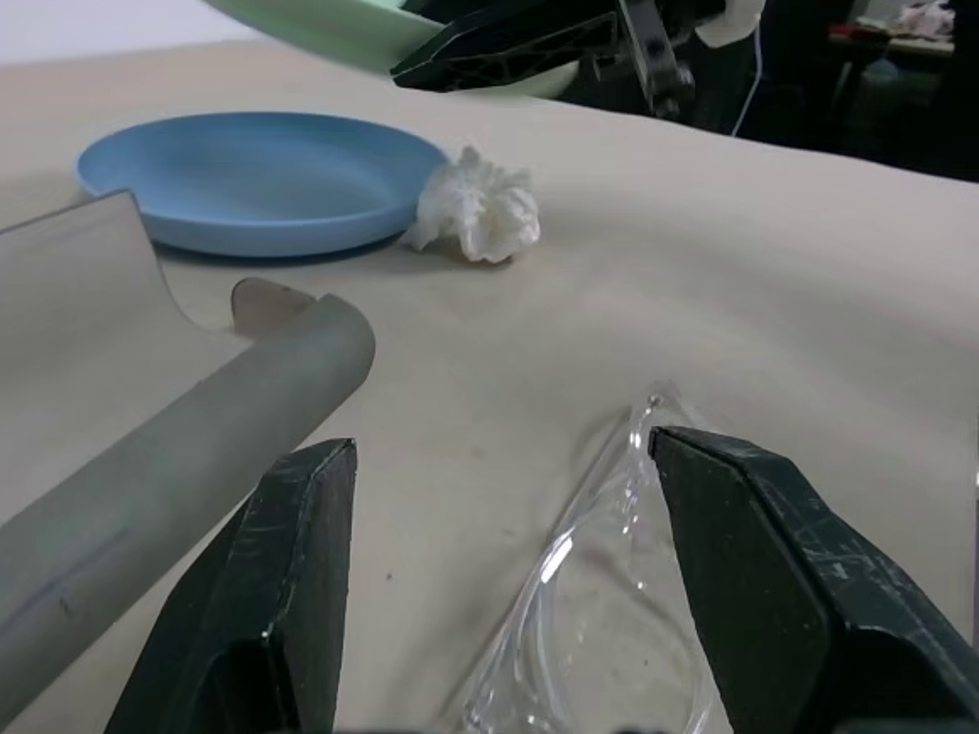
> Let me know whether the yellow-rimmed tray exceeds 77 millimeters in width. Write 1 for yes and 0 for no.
not in this picture
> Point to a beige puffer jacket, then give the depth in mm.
no beige puffer jacket in view
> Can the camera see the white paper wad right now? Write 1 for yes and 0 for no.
1
